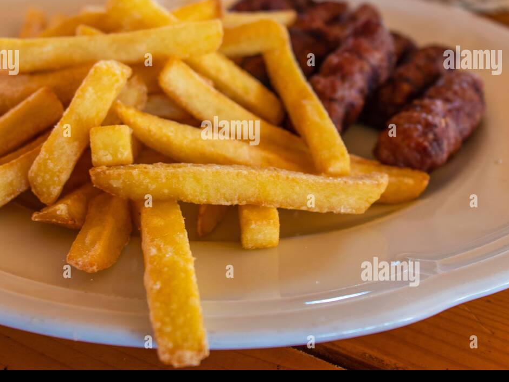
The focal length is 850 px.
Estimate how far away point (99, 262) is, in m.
0.26
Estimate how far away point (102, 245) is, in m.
0.26
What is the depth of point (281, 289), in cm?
25.3
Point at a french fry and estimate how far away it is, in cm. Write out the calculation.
Location: (241, 186)
Edges: (91, 178), (380, 192)
Span in the image = sqrt((380 - 91)**2 + (192 - 178)**2) = 289 px
True span ~ 9.1 cm
Depth = focal length * true span / span in the image = 850 * 9.1 / 289 = 26.8 cm
